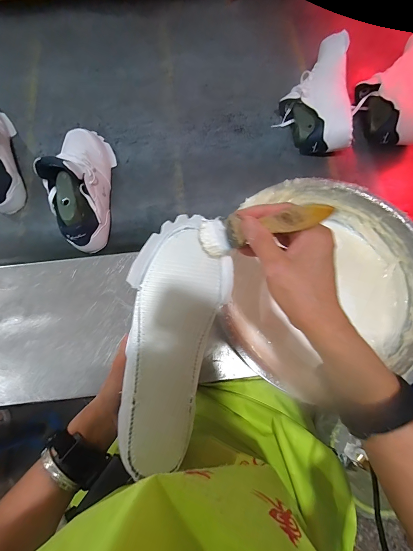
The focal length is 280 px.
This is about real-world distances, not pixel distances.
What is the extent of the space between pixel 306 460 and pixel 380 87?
72.5 centimetres

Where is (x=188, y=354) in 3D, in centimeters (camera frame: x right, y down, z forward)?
(-2.0, 8.7, 31.7)

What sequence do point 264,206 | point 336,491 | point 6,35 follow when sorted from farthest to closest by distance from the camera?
point 6,35
point 336,491
point 264,206

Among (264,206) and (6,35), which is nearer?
(264,206)

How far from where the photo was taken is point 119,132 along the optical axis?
64.3 centimetres

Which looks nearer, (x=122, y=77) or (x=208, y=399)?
(x=208, y=399)

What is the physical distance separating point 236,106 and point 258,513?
2.382 ft

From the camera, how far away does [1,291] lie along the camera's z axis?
516 mm

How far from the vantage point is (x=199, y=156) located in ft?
2.057

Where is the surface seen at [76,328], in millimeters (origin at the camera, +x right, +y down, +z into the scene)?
(-229, 93, 499)

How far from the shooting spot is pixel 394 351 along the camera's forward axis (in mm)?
421

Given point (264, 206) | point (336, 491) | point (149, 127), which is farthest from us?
point (149, 127)

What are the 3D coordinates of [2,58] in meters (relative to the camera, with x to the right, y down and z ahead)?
(-0.516, -0.548, 0.719)

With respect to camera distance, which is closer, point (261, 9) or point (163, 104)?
point (163, 104)

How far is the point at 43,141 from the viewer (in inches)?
25.39

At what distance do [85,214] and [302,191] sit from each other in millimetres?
374

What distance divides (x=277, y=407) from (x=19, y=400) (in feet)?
1.349

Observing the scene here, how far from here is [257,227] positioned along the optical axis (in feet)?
0.850

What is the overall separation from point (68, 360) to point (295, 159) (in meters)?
0.601

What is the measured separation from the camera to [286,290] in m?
0.233

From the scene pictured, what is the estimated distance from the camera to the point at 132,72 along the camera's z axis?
687 mm

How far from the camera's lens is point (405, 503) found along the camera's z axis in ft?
0.760

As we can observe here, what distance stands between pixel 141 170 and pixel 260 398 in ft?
1.667
